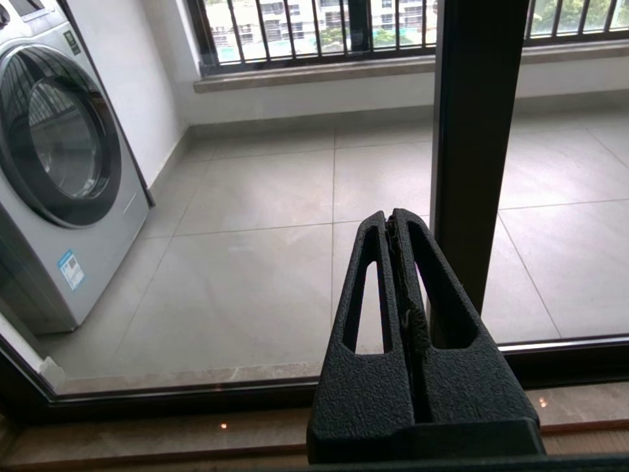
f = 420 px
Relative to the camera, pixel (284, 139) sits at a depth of 2.04 metres.
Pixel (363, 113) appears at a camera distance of 2.07 metres.
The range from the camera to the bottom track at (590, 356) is 0.81 metres.
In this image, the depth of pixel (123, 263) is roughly 1.51 metres.
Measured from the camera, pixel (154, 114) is 1.84 metres away.
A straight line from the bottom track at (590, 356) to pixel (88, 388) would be 1.20 metres long.
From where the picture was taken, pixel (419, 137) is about 1.92 metres away.
